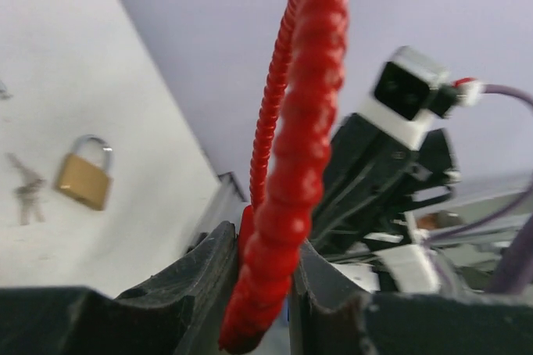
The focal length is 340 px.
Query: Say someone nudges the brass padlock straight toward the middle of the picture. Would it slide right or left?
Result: Right.
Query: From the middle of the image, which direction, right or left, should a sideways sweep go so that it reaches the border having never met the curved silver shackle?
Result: Right.
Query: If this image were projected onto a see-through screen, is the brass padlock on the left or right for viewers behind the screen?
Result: Right.
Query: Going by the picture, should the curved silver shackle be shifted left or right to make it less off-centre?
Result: Right.
